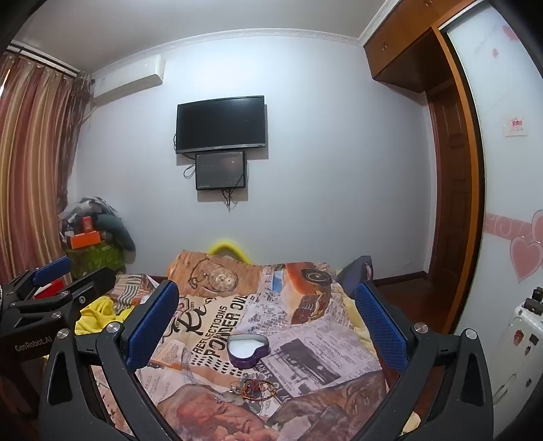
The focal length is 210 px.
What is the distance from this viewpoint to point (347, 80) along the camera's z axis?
1.475m

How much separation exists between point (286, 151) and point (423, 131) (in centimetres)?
152.3

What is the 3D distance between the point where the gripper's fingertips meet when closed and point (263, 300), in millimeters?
621

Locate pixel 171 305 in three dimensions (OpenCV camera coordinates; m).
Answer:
(-0.049, 0.043, 0.097)

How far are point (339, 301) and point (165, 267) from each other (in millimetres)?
1563

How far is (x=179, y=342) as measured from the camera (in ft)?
1.328

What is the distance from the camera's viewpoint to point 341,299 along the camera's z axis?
27.92 inches

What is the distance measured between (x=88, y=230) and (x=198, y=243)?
0.965m

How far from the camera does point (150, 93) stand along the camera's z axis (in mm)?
1467

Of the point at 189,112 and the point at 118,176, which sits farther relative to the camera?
the point at 118,176

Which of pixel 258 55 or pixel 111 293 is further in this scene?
pixel 258 55

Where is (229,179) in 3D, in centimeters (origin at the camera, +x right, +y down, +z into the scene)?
(-26.4, -33.7, 154.5)

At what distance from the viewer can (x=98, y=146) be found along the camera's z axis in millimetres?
1524

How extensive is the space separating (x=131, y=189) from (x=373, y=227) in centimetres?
220.7

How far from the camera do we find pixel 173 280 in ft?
2.722

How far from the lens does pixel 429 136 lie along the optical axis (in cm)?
152.1

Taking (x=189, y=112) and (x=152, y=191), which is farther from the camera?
(x=152, y=191)

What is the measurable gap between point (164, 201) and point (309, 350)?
1623 mm

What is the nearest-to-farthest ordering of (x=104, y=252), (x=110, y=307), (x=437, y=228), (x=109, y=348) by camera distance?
(x=109, y=348)
(x=110, y=307)
(x=104, y=252)
(x=437, y=228)

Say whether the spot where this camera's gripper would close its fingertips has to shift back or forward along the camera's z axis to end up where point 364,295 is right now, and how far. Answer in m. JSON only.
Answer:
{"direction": "back", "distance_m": 0.031}

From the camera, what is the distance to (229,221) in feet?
5.478

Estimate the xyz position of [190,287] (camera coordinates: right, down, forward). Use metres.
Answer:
(-0.299, 0.256, 0.787)

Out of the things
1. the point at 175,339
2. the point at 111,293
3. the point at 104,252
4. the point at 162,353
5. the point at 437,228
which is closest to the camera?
the point at 162,353

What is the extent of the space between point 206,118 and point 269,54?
2.825ft

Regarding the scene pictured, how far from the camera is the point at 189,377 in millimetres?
301

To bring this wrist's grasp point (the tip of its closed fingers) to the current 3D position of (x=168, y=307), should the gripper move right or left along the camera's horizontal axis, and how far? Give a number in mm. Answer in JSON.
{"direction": "left", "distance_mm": 51}

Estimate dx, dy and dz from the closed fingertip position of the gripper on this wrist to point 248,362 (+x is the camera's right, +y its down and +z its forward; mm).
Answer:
(-35, 254, 241)
